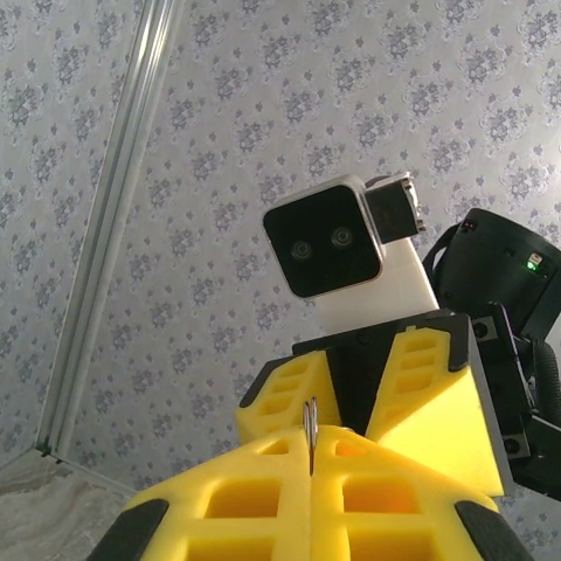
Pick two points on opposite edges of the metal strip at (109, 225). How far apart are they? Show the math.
Real size ~ 5.1 cm
Edges: (89, 220), (121, 228)
Apparent size = sqrt((121 - 89)**2 + (228 - 220)**2) = 33 px
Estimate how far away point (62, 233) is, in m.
0.683
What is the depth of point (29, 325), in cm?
68.8
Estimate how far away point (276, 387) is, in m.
0.158
